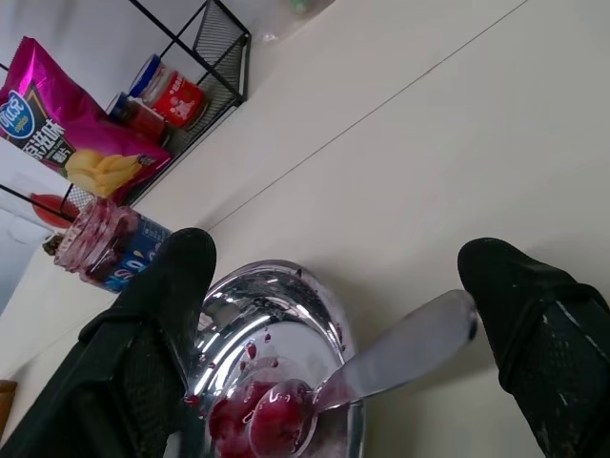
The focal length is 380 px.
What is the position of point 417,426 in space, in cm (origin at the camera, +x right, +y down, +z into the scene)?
(3.5, 5.9, 11.2)

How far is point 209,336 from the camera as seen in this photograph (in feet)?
0.674

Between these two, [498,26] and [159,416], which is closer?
[159,416]

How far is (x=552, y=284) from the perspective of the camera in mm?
67

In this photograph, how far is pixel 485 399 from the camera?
0.341 ft

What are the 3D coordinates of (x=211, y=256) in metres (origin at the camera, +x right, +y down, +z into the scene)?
(-0.024, 0.007, 0.102)

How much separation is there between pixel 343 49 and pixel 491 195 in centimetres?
20.7

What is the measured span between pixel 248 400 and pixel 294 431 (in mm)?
43

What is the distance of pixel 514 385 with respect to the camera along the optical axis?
0.246ft

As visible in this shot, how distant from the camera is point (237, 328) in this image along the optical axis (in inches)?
7.93

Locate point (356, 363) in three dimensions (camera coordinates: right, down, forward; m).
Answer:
(0.015, 0.036, 0.101)

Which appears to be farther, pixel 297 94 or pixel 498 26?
pixel 297 94

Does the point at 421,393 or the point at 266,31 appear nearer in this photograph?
the point at 421,393

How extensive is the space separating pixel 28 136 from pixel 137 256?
29.5cm

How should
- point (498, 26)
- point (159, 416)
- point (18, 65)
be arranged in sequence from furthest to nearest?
point (18, 65) → point (498, 26) → point (159, 416)

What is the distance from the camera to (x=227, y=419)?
0.589ft

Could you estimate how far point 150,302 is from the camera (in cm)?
6.9

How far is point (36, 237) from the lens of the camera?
842 mm

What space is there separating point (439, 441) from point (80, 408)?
0.095 metres

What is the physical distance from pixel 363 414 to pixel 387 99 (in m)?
0.178

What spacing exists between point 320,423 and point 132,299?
0.095m

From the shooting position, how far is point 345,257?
0.178m

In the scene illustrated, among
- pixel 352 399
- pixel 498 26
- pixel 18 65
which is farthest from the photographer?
pixel 18 65
